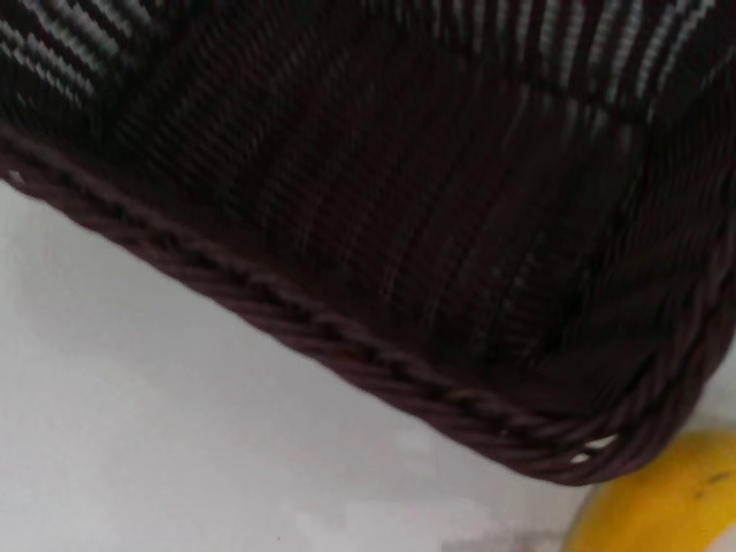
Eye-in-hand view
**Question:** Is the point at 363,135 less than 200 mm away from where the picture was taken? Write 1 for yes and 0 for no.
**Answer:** 0

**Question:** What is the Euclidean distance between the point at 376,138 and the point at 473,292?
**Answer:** 81 mm

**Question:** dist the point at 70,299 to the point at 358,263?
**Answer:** 134 mm

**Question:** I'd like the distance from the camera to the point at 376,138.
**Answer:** 303 mm

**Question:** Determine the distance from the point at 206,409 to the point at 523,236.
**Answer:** 151 mm

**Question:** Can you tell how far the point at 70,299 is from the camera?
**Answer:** 315 mm

